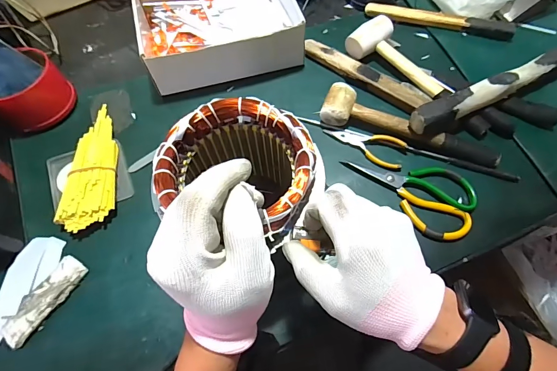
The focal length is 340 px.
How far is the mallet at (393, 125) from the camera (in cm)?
49.7
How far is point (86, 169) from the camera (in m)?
0.454
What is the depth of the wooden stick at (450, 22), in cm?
60.8
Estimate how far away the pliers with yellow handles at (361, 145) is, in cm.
49.7
